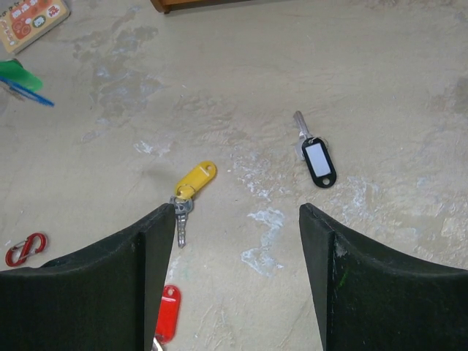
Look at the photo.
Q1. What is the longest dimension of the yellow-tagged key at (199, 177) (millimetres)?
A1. 49 millimetres

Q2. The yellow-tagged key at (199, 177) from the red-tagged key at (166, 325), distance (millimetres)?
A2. 139 millimetres

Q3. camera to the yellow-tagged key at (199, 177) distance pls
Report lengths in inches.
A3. 11.3 inches

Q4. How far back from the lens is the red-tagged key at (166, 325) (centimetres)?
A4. 25.3 centimetres

